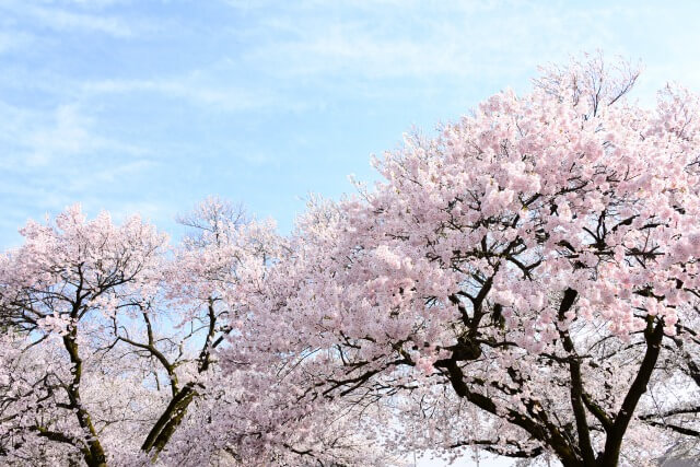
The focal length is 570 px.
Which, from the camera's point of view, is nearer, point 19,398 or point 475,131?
point 475,131

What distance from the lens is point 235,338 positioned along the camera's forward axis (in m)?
10.2

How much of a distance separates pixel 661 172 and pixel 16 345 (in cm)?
1436

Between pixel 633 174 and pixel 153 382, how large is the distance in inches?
641

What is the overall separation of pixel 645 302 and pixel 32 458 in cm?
1385

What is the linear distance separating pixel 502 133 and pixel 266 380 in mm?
5384

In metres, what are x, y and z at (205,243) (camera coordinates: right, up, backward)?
(-4.80, -0.33, -19.03)

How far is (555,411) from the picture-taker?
12336mm

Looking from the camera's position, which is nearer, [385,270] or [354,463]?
[385,270]

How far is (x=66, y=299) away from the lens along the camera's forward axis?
13.5 metres

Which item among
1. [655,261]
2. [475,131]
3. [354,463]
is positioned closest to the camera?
[655,261]

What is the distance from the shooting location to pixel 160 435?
46.5 feet

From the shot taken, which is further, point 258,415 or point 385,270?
point 258,415

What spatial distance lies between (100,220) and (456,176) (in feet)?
35.9

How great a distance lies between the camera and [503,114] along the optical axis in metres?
8.73

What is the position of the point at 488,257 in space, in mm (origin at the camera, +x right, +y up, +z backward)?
(1977, -344, -8203)

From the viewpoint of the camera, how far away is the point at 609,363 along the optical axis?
1122 cm

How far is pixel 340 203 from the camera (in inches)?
685

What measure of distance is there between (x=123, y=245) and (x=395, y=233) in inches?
357

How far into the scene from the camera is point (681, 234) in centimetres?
670

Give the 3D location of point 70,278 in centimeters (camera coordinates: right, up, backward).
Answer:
(-678, -109, -1394)

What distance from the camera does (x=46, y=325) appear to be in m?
12.7

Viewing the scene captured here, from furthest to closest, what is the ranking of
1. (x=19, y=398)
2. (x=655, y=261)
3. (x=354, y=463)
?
(x=354, y=463) → (x=19, y=398) → (x=655, y=261)
